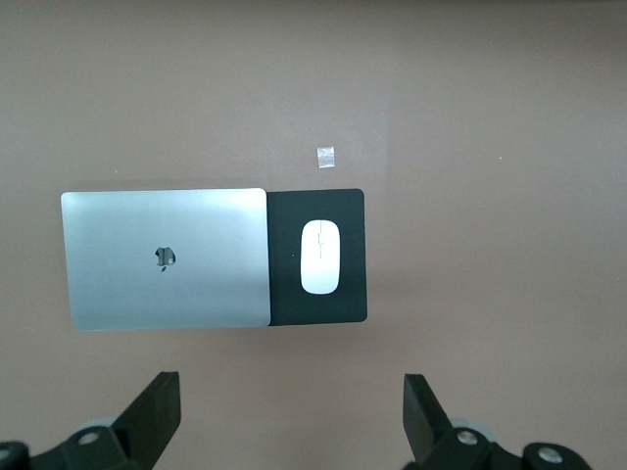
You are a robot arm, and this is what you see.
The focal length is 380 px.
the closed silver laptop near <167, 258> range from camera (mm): 565
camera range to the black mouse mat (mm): 589
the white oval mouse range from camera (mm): 581
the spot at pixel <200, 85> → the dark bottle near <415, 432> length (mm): no dark bottle in view
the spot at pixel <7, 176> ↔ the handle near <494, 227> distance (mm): not visible
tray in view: no
